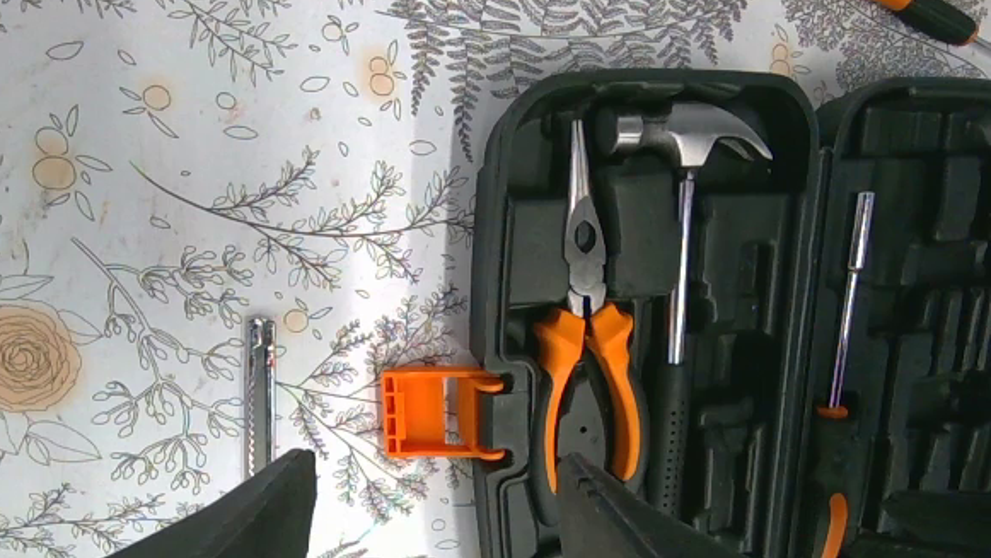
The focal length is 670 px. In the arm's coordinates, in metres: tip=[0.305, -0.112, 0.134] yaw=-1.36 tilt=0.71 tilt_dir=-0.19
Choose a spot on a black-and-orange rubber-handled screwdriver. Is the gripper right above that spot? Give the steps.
Black-and-orange rubber-handled screwdriver: at (916, 7)
Where the gripper would land: (339, 356)
Gap right in the picture ~ 0.261 m
Gap up in the picture ~ 0.146 m
Picture right, in the arm's axes = (cos(yaw), sin(yaw)) = (cos(-1.36), sin(-1.36)) = (0.209, -0.978)
Picture up, in the arm's axes = (-sin(yaw), cos(yaw)) = (0.978, 0.209)
Move = gap right * picture right + gap up * picture up = 0.261 * (0.209, -0.978) + 0.146 * (0.978, 0.209) = (0.197, -0.225) m
Goal = tip + move = (0.305, -0.112) + (0.197, -0.225) = (0.502, -0.337) m
Length of the move = sqrt(0.197**2 + (-0.225)**2) = 0.299 m
Lined up (within 0.02 m)? 0.299 >= 0.02, so no
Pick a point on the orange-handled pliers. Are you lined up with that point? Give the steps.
Orange-handled pliers: at (594, 326)
Where the gripper would land: (339, 356)
Gap right in the picture ~ 0.098 m
Gap up in the picture ~ 0.011 m
Picture right, in the arm's axes = (cos(yaw), sin(yaw)) = (cos(-1.36), sin(-1.36)) = (0.209, -0.978)
Picture up, in the arm's axes = (-sin(yaw), cos(yaw)) = (0.978, 0.209)
Move = gap right * picture right + gap up * picture up = 0.098 * (0.209, -0.978) + 0.011 * (0.978, 0.209) = (0.031, -0.094) m
Goal = tip + move = (0.305, -0.112) + (0.031, -0.094) = (0.336, -0.206) m
Length of the move = sqrt(0.031**2 + (-0.094)**2) = 0.099 m
Lined up (within 0.02 m)? 0.099 >= 0.02, so no
